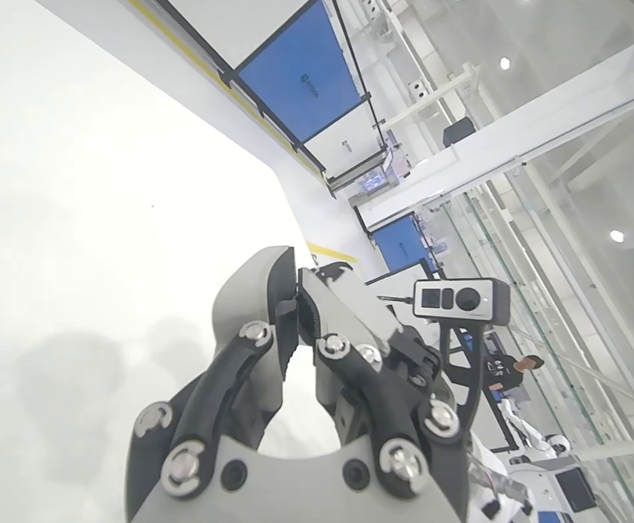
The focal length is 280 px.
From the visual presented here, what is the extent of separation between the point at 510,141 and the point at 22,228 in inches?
134.01

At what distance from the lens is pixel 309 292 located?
115 mm

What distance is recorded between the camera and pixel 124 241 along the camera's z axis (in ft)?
0.792

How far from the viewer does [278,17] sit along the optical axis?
1402mm

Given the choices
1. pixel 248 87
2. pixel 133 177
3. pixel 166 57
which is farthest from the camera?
pixel 248 87

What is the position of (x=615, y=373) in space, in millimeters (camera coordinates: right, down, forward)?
(3616, 1353, 3961)

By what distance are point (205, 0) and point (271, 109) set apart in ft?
2.318

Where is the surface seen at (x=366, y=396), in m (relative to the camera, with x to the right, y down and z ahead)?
(0.012, 0.034, 0.076)

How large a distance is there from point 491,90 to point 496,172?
5.562 feet

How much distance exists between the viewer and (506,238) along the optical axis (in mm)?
4227

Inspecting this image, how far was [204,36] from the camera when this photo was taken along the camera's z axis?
137.3 cm

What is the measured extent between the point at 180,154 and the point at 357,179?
2762 millimetres

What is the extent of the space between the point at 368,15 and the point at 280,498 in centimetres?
491.2

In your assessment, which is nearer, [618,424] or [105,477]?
[105,477]

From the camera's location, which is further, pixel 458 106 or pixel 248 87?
pixel 458 106

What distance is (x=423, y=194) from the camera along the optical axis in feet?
10.328

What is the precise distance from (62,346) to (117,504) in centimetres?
10.4

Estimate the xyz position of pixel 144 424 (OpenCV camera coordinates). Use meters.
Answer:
(-0.044, 0.041, 0.070)

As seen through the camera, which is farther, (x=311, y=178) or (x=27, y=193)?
(x=311, y=178)

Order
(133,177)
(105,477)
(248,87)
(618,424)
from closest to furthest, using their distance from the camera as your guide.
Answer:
1. (105,477)
2. (133,177)
3. (248,87)
4. (618,424)

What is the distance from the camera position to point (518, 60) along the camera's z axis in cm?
338.3

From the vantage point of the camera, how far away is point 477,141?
2908 mm

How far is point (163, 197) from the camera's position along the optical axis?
306mm
